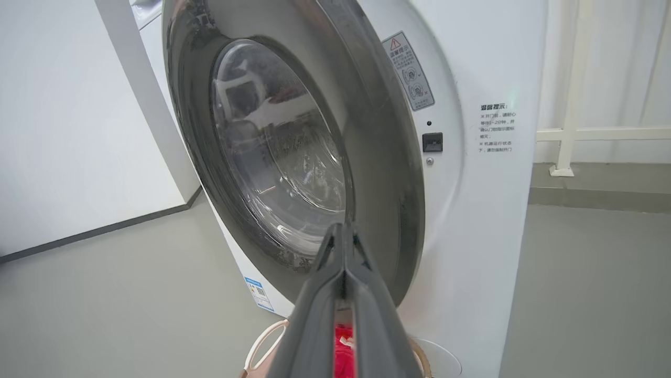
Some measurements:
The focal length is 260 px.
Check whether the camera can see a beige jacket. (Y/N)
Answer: N
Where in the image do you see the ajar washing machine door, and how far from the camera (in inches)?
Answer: 375,157, 8in
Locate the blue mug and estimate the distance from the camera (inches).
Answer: I don't see the blue mug anywhere in the frame.
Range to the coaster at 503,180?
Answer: I don't see any coaster in this image.
